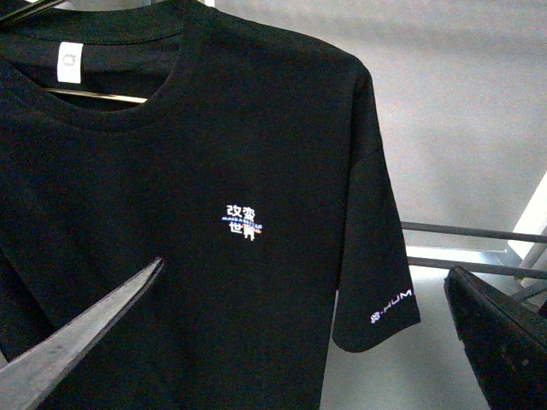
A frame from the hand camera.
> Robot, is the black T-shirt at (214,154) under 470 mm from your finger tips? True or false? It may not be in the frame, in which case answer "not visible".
True
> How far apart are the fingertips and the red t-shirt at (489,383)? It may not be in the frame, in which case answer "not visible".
not visible
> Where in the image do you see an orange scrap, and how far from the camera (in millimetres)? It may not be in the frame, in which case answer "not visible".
not visible
